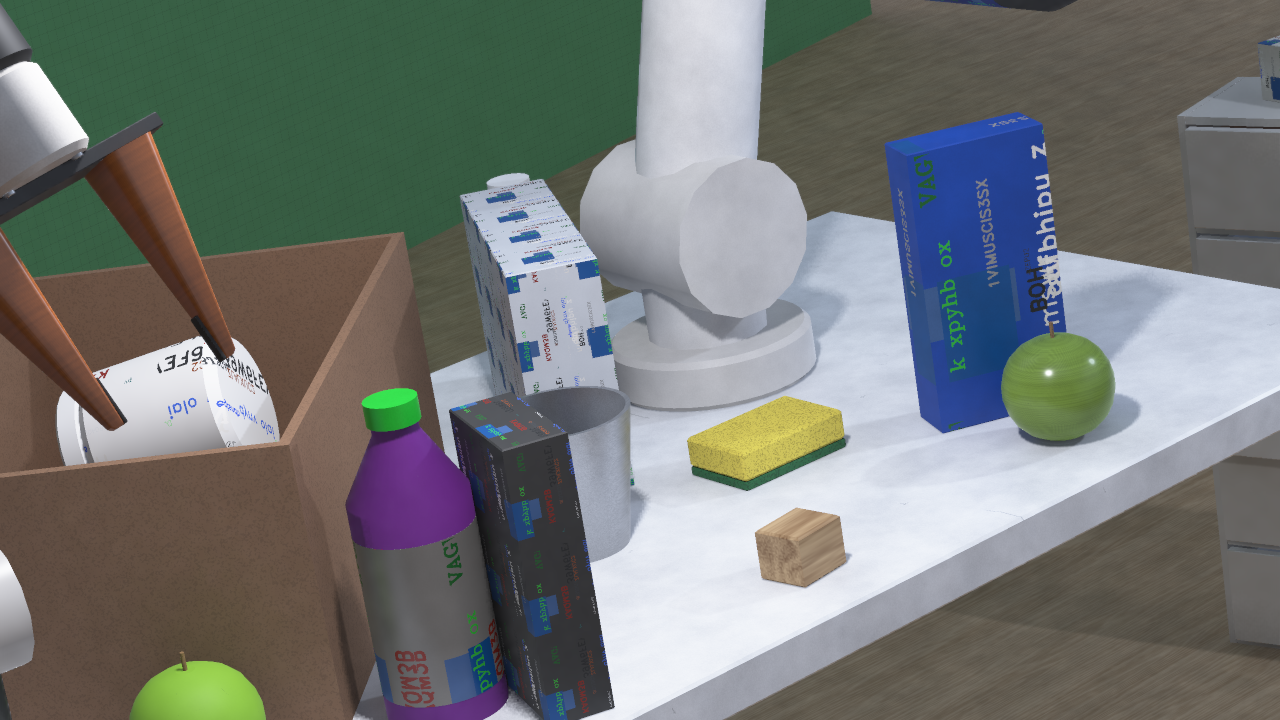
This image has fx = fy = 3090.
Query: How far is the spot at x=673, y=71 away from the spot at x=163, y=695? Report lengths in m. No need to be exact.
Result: 0.6m.
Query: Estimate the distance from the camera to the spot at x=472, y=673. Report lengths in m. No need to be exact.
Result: 1.7m.
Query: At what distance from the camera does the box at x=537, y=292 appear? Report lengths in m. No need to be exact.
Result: 1.9m.
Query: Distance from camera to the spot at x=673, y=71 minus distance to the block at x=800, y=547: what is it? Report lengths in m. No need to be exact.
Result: 0.3m.
